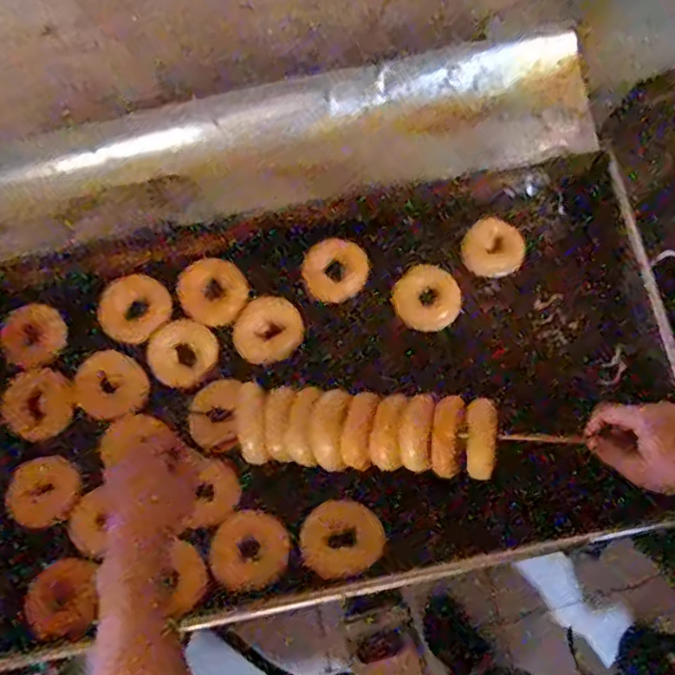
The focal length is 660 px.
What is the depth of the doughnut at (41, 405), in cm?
83.5
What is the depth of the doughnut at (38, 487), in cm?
80.1
